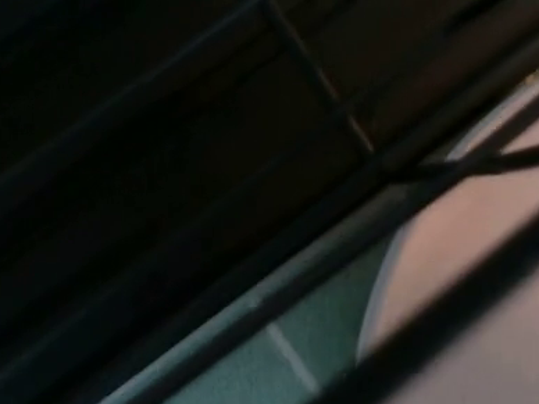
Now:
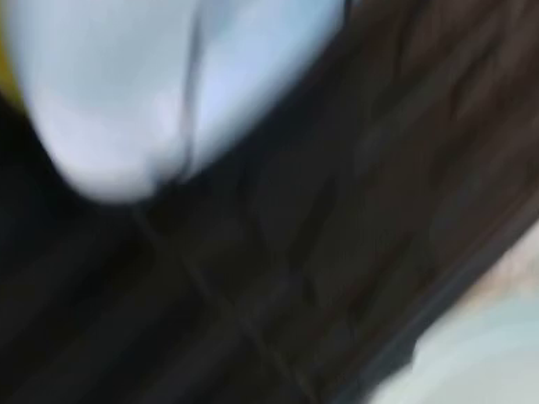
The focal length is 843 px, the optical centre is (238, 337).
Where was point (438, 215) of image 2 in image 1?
out of view
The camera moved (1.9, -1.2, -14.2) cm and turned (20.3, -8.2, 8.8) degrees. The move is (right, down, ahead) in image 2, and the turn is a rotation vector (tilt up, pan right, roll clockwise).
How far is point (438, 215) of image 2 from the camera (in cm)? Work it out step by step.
In image 1: out of view, so can't triangulate
Depth: about 38.7 cm
